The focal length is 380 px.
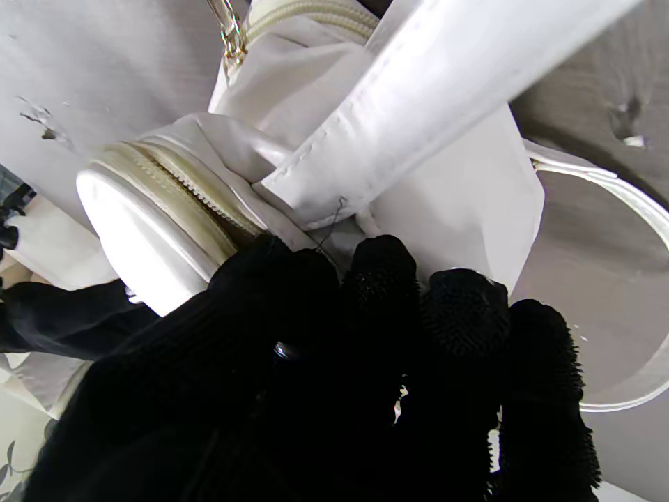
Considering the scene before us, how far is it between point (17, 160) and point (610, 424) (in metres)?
0.918

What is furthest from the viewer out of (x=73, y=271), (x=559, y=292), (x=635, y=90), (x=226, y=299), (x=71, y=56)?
(x=73, y=271)

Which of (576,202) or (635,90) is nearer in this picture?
(635,90)

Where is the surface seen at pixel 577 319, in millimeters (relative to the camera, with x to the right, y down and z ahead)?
(128, 36, 203)

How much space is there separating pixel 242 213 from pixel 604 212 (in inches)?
5.01

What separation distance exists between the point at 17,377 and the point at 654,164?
92.1 cm

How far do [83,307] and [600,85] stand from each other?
269 mm

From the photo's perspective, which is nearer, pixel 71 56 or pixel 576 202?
pixel 576 202

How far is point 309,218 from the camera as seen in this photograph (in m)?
0.108

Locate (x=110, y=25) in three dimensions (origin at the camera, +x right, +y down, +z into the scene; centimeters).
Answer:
(-11.6, -11.6, 19.7)

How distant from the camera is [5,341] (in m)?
0.250

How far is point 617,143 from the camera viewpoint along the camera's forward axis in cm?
11.7

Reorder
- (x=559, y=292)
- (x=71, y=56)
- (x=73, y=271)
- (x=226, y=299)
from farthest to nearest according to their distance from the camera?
(x=73, y=271), (x=71, y=56), (x=559, y=292), (x=226, y=299)

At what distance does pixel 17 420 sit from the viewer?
66.0 cm

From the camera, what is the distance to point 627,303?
173 millimetres

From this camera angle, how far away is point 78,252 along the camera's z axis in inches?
35.12

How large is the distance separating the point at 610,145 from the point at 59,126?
0.462m

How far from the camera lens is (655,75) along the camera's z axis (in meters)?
0.099

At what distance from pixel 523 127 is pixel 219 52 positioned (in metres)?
0.131

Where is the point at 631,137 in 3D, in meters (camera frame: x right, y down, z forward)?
(0.086, -0.033, 0.114)

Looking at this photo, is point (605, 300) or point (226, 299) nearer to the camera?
point (226, 299)

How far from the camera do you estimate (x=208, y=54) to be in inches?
6.96

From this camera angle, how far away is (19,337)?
0.247 m
